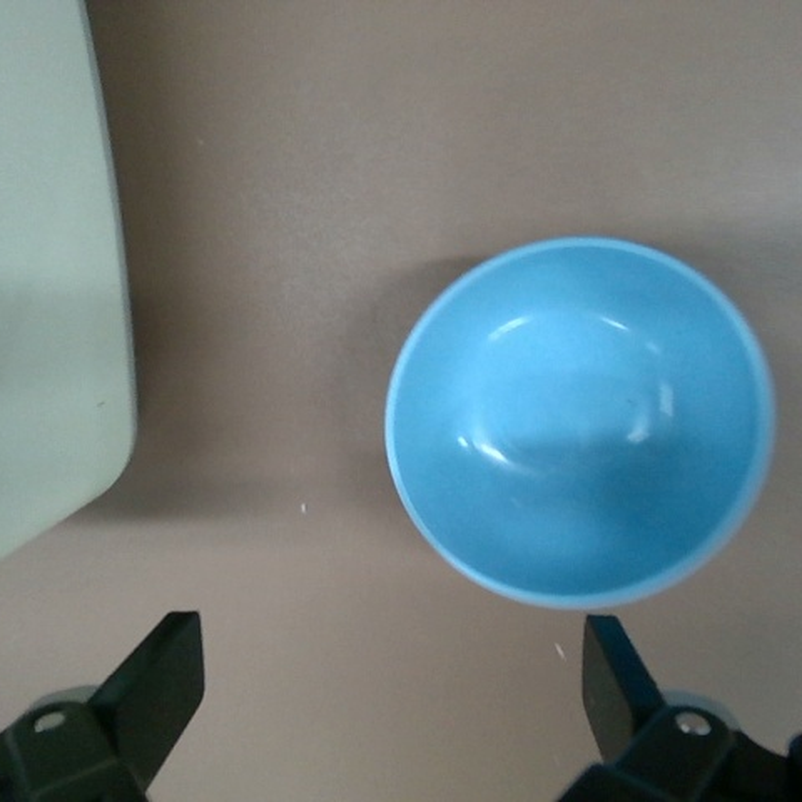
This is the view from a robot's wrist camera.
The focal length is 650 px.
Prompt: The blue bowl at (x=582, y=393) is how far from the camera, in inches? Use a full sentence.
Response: The camera is separated from the blue bowl at (x=582, y=393) by 10.4 in.

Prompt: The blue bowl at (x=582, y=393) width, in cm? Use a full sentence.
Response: The estimated width of the blue bowl at (x=582, y=393) is 13.9 cm.

